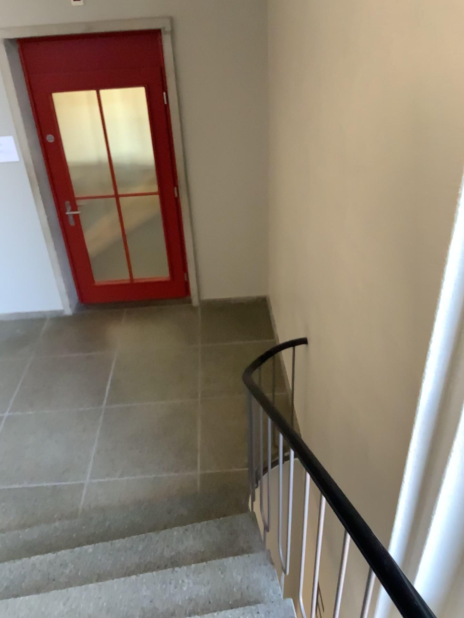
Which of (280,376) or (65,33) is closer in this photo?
(280,376)

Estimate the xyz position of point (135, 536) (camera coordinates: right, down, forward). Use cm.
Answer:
(-52, 126, 280)

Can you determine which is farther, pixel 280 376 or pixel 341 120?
pixel 280 376

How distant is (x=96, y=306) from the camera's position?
4.98 meters

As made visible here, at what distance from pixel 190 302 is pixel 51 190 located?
5.24 feet

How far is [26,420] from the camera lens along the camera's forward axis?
151 inches

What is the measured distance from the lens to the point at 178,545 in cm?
263

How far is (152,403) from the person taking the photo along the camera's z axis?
3936mm

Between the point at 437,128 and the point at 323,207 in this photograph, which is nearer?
the point at 437,128

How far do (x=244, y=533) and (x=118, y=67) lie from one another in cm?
344

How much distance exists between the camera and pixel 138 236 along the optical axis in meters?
4.82

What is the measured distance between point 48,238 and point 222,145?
1748 millimetres

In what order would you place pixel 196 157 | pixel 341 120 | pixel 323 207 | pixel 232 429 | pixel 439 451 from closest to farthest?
pixel 439 451 < pixel 341 120 < pixel 323 207 < pixel 232 429 < pixel 196 157

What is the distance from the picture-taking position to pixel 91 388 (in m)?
4.10

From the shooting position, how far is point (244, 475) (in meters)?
3.24

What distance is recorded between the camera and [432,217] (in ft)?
3.82

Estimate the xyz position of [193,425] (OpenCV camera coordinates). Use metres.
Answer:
(-0.27, 0.88, 3.72)

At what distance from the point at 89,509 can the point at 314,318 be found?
5.78ft

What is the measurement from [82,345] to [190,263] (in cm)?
122

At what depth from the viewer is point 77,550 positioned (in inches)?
107

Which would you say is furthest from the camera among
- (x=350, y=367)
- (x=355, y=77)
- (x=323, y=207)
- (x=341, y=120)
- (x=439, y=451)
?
(x=323, y=207)

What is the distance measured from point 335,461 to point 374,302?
1.05 meters

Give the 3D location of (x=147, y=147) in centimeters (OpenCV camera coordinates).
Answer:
(-71, -133, 443)
